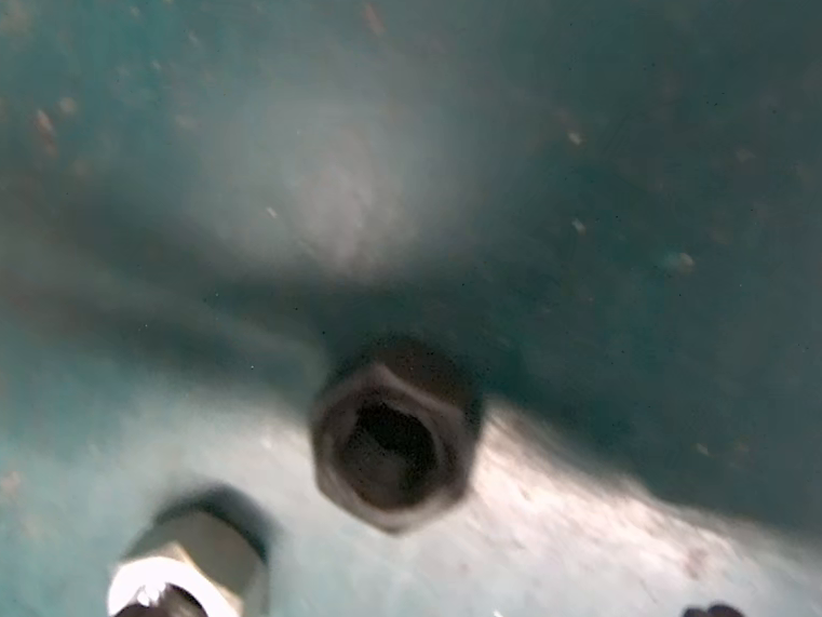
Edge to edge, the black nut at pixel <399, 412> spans 2.7 centimetres.
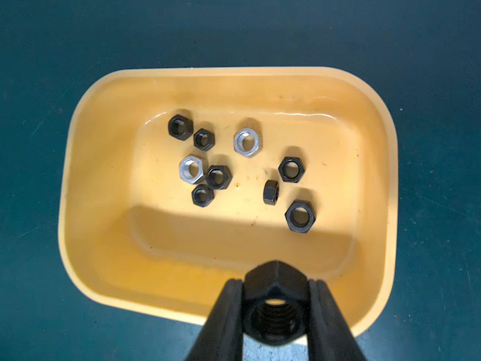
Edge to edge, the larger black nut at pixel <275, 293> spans 2.1 centimetres.
